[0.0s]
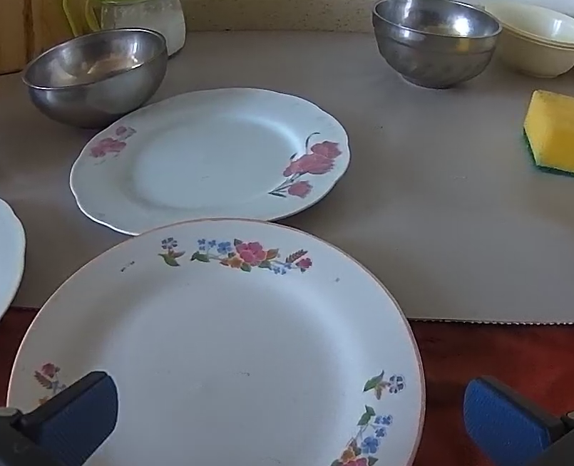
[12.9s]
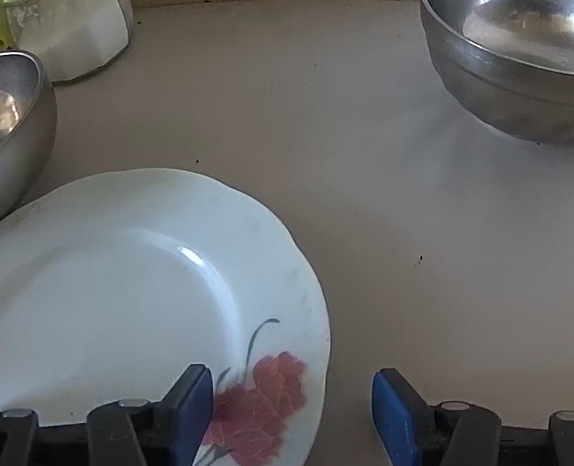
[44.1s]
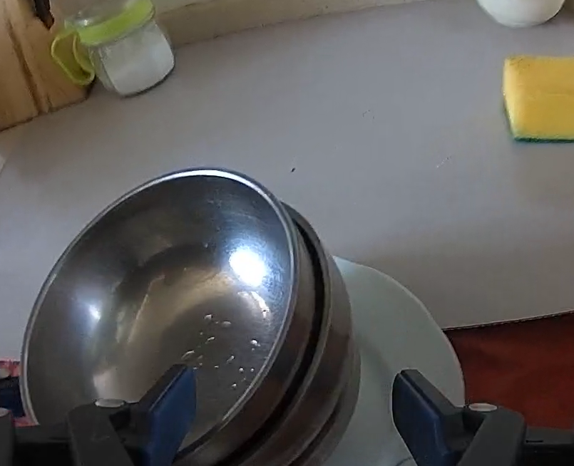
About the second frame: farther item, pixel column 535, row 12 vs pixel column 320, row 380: pixel column 535, row 12
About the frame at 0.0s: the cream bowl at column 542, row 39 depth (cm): 41.7
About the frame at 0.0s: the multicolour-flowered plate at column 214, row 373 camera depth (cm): 21.3
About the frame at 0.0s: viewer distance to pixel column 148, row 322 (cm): 23.1
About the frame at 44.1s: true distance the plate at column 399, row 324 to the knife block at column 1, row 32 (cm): 49.0
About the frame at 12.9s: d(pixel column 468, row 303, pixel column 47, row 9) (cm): 26.7
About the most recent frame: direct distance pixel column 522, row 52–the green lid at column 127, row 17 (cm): 35.8
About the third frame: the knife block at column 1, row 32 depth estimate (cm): 47.4
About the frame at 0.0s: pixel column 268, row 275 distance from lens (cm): 24.4
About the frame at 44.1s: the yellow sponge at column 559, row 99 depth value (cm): 31.0
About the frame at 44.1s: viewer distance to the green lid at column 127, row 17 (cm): 46.1
